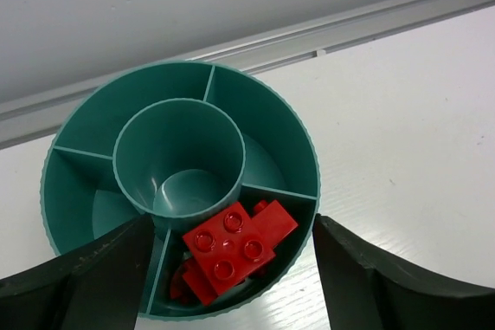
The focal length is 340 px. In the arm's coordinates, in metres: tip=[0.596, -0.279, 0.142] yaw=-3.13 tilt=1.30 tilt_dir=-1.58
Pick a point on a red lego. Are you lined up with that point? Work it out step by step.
Red lego: pixel (229, 249)
Where the gripper would land, going straight down: (231, 227)
Error right in the picture: about -0.001 m
Error up in the picture: about -0.010 m
Picture right, in the arm's axes = (cos(yaw), sin(yaw)) = (cos(-3.13), sin(-3.13)) = (-1.000, -0.012)
Picture up, in the arm's axes = (-sin(yaw), cos(yaw)) = (0.012, -1.000)
Move = error right * picture right + error up * picture up = -0.001 * (-1.000, -0.012) + (-0.010) * (0.012, -1.000) = (0.001, 0.010) m
New position = tip + move = (0.596, -0.279) + (0.001, 0.010) = (0.597, -0.269) m
Distance to move = sqrt(0.001^2 + 0.010^2) = 0.010 m
Lined up (within 0.02 m)? 0.010 < 0.02, so yes
